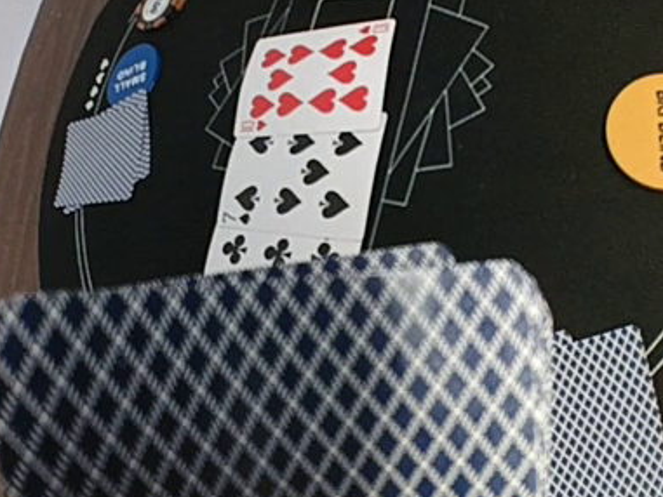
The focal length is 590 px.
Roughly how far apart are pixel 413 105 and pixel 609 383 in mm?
146

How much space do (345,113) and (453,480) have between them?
23.0cm

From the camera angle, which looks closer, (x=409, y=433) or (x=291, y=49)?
(x=409, y=433)

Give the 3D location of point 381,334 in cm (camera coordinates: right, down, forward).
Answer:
(0.5, 0.9, 6.1)

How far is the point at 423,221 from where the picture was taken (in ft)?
0.797

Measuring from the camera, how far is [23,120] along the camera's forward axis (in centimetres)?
44.1

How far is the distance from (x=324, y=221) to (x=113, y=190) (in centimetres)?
15.7

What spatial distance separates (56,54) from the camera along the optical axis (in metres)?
0.438

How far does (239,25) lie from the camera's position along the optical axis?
0.327 meters

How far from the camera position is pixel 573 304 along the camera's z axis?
20.6 centimetres

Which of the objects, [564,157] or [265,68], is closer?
[564,157]

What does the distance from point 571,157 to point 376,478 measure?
0.628 ft

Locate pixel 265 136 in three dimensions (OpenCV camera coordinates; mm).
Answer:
(-34, -57, 294)

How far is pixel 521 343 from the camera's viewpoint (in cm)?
6.4

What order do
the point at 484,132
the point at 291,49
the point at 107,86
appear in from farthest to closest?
the point at 107,86 > the point at 291,49 > the point at 484,132

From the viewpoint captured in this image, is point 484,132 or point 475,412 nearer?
point 475,412

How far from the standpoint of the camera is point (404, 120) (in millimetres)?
258

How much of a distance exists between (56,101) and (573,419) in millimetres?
418

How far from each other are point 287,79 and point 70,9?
0.284m

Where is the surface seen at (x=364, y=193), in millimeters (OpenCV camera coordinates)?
(15, -24, 258)

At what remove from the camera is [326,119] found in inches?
10.93

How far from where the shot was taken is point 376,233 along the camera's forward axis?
253 millimetres

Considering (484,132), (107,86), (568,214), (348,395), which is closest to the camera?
(348,395)
